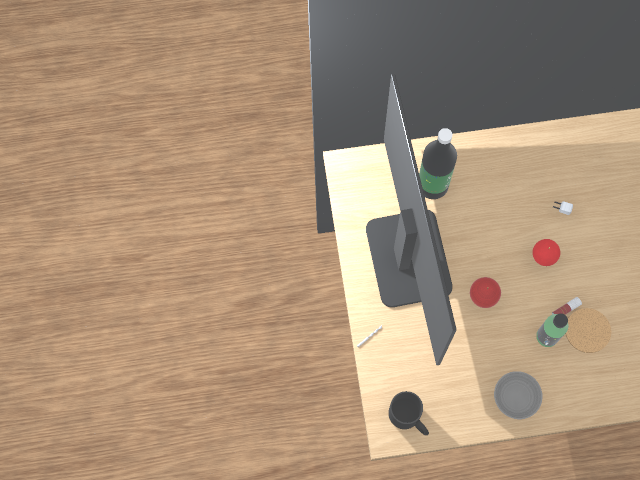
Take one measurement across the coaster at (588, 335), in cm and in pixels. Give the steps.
True size ~ 10.3 cm
Opposite edges: (588, 308), (588, 352)
Apparent size = 352 - 308 = 44 px
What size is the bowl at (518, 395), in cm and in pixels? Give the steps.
True size ~ 10.5 cm
Opposite edges: (518, 371), (518, 418)
Apparent size = 418 - 371 = 47 px
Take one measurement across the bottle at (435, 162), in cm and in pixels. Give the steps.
True size ~ 7.4 cm
Opposite edges: (422, 159), (454, 167)
Apparent size = sqrt((454 - 422)**2 + (167 - 159)**2) = 33 px
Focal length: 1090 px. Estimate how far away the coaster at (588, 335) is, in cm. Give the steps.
Distance = focal length * true size / apparent size = 1090 * 10.3 / 44 = 255.2 cm
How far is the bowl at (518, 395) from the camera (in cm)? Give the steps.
Distance = focal length * true size / apparent size = 1090 * 10.5 / 47 = 243.5 cm
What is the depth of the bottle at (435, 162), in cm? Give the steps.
Distance = focal length * true size / apparent size = 1090 * 7.4 / 33 = 244.4 cm
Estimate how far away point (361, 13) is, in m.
2.240
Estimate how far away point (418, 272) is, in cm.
240.9
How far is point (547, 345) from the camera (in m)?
2.479
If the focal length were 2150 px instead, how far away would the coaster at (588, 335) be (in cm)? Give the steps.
Distance = focal length * true size / apparent size = 2150 * 10.3 / 44 = 503.3 cm
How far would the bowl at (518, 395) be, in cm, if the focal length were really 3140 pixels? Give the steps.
Distance = focal length * true size / apparent size = 3140 * 10.5 / 47 = 701.5 cm
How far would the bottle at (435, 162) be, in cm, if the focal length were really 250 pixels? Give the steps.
Distance = focal length * true size / apparent size = 250 * 7.4 / 33 = 56.1 cm
